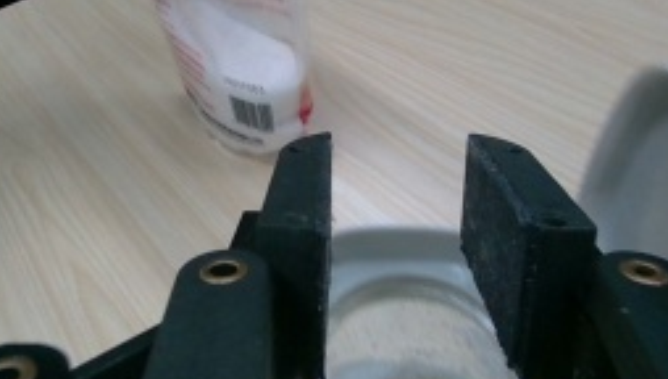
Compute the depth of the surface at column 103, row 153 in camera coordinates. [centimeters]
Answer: 36.3 centimeters
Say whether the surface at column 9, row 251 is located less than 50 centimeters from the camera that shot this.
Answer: yes
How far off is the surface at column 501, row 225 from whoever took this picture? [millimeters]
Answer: 84 millimeters
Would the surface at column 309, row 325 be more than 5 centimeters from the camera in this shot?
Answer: yes
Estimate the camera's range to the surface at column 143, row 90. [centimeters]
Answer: 40.0 centimeters
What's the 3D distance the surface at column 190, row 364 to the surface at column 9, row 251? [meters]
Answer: 0.309 meters
